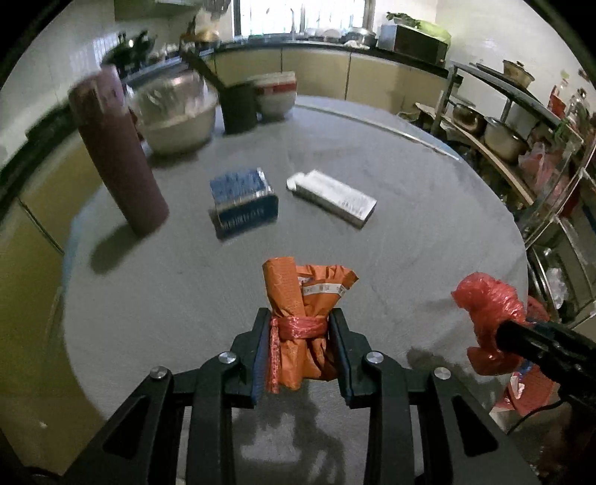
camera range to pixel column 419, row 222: 28.3 cm
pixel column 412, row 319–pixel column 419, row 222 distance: 14.5 cm
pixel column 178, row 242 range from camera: 25.2 cm
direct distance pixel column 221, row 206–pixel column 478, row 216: 40.3 cm
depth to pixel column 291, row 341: 10.4 cm
